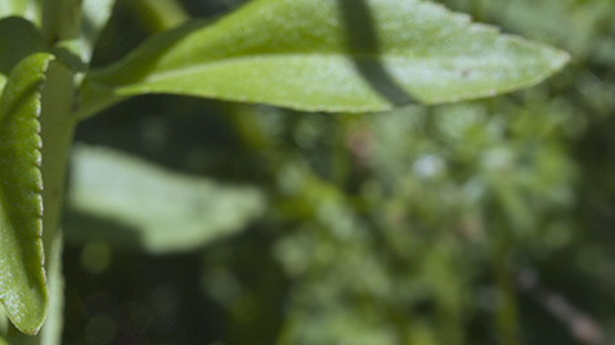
In this image, the depth of pixel [368, 89] is roughly 303 mm.
As the crow flies, pixel [368, 89] to the serrated green leaf seen at [328, 54] is 8 mm.
Measured from the camera, the farther of pixel [462, 157] and the serrated green leaf seen at [328, 54] is pixel [462, 157].
The z-distance from the camera to pixel [319, 183] is 426 mm.
